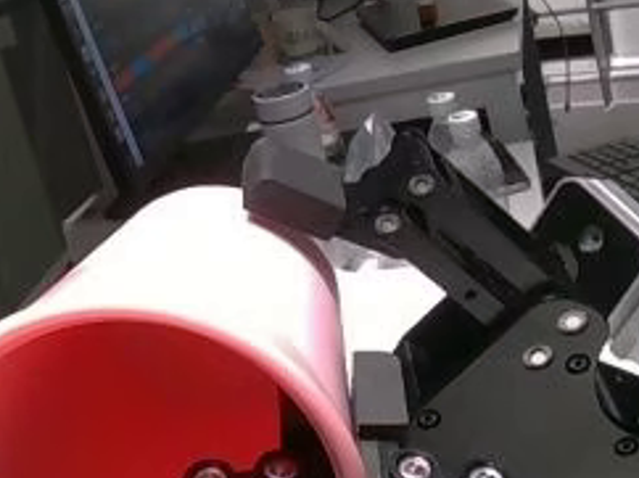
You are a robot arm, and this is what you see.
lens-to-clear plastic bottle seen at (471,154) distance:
108 cm
